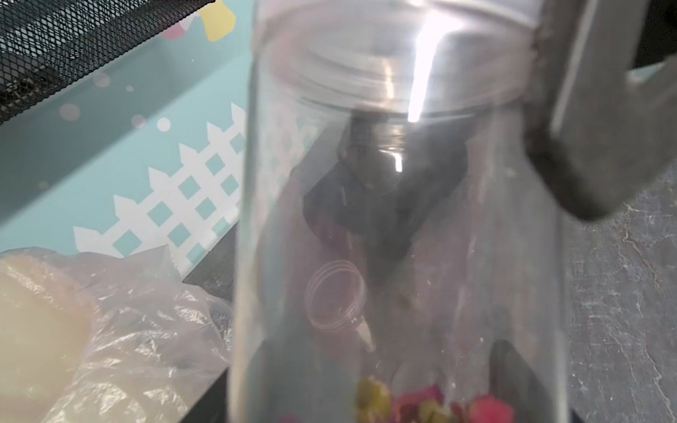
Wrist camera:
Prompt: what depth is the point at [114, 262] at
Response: 229 mm.

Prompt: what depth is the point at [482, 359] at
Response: 57 mm.

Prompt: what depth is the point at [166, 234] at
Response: 654 mm.

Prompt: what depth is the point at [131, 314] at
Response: 198 mm.

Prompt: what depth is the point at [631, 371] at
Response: 308 mm.

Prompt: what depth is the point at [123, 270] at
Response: 222 mm.

